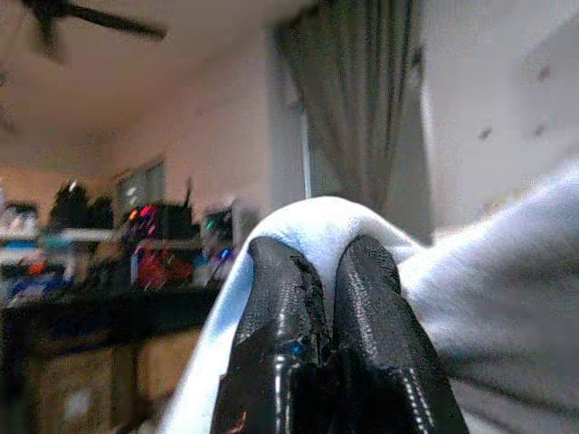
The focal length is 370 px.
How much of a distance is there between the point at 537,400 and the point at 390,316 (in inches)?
1.44

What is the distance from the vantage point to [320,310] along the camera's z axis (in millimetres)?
67

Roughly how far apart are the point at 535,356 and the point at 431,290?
22 millimetres

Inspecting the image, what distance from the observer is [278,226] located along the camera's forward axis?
101 millimetres

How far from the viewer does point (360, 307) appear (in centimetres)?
6.6

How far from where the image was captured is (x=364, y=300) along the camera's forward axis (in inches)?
2.67

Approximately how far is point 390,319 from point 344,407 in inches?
0.63

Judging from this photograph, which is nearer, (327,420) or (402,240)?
(327,420)

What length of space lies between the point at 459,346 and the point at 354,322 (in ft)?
0.091

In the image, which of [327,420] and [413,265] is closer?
[327,420]

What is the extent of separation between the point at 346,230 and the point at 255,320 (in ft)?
0.124

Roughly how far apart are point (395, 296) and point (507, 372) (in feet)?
0.093

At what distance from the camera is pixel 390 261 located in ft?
0.264

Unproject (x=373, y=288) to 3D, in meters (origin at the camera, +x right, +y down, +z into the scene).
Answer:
(0.015, 0.014, 0.070)

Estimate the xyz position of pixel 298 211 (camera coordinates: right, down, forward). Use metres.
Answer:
(0.002, -0.001, 0.103)

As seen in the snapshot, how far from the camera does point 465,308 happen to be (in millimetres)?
77

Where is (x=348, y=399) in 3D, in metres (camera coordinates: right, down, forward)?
(0.009, 0.030, 0.059)

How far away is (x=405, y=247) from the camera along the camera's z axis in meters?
0.093

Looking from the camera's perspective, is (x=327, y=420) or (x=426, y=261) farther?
(x=426, y=261)

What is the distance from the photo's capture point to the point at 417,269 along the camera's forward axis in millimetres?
86

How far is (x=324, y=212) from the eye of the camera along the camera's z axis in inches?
3.91
